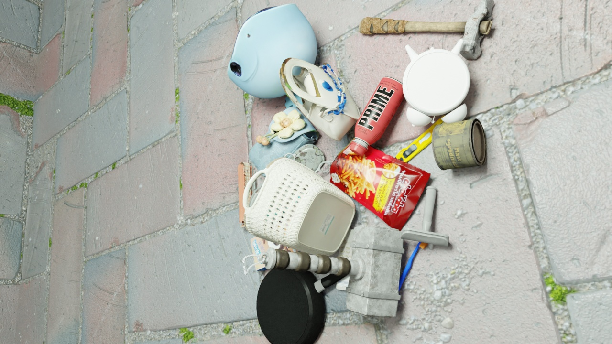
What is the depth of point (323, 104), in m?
0.95
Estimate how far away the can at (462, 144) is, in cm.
82.8
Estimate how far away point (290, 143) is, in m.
1.05
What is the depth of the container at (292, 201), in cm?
94.6
